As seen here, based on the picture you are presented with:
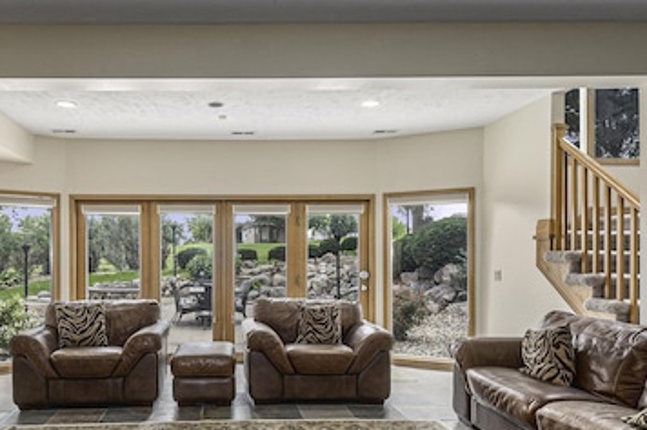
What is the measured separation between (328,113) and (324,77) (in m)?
2.10

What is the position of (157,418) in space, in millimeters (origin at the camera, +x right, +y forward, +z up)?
(-1383, 4476, -1694)

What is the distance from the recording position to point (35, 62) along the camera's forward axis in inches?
144

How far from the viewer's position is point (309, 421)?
4.49m

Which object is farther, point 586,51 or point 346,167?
point 346,167

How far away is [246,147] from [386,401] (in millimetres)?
3621

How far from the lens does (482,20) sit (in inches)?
162

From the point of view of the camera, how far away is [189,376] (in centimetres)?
485

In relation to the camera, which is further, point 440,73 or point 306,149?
point 306,149

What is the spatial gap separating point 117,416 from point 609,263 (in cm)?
430

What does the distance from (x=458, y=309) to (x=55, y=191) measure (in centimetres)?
509

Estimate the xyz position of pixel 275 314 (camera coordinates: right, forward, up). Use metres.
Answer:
(-0.52, 5.87, -1.05)

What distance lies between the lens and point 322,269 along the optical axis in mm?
7406

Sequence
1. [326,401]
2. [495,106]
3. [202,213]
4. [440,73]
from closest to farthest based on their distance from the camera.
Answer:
1. [440,73]
2. [326,401]
3. [495,106]
4. [202,213]

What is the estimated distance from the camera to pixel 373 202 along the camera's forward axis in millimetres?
7433

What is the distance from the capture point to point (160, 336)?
5.05 metres

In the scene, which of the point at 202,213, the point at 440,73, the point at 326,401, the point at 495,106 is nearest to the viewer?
the point at 440,73

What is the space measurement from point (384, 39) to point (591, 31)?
4.55ft

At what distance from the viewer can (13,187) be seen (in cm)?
627

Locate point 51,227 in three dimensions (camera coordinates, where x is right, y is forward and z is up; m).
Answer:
(-3.35, 6.65, -0.15)

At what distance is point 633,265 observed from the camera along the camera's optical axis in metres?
4.65

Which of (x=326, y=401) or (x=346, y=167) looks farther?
(x=346, y=167)

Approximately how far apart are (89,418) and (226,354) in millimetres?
1297
